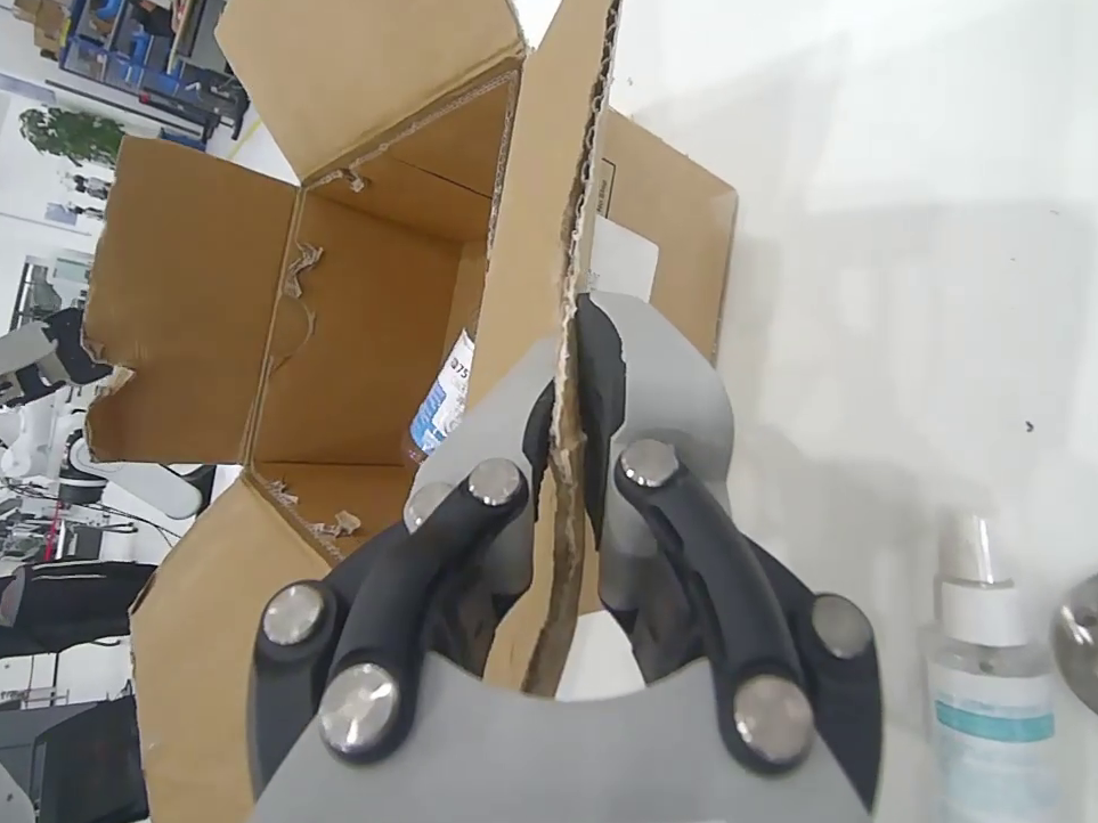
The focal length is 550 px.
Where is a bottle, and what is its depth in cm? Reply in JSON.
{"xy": [992, 720], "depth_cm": 16.8}
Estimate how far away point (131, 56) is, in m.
4.44
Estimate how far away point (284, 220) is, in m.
0.43
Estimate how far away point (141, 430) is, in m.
0.38
